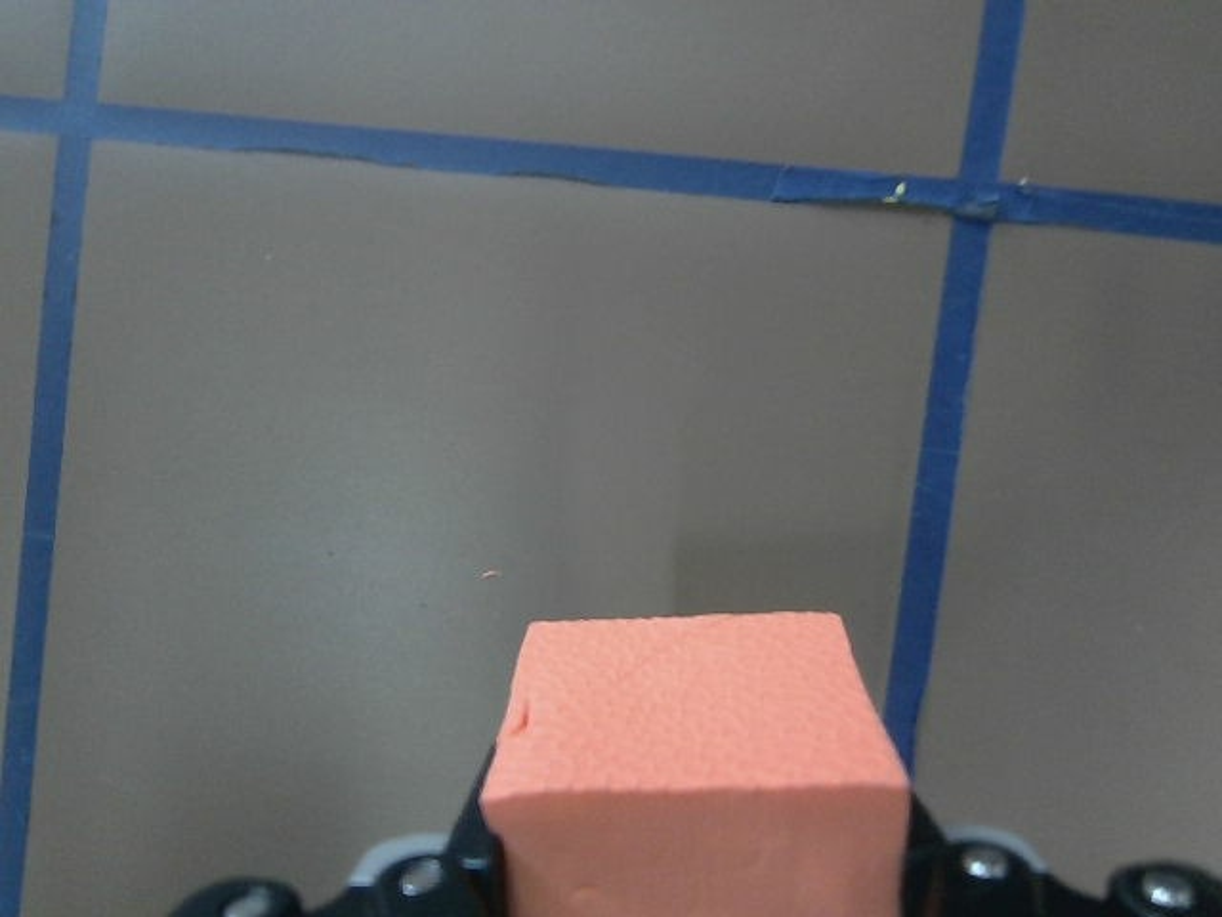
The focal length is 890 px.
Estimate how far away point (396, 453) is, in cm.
24.0
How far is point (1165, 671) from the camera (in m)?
0.22
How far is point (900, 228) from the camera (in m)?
0.23
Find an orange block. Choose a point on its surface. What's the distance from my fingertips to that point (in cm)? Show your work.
Where the fingertips would meet: at (680, 780), depth ≈ 16.0 cm
Orange block: at (694, 765), depth ≈ 11.8 cm
Ahead = object depth − fingertip depth = 11.8 − 16.0 = -4.2 cm
Right of the fingertips ≈ -0.1 cm
Down from the fingertips ≈ -1.7 cm
Total distance = √(ahead² + right² + down²) = √((-4.2)² + (-0.1)² + (-1.7)²) = 4.5 cm
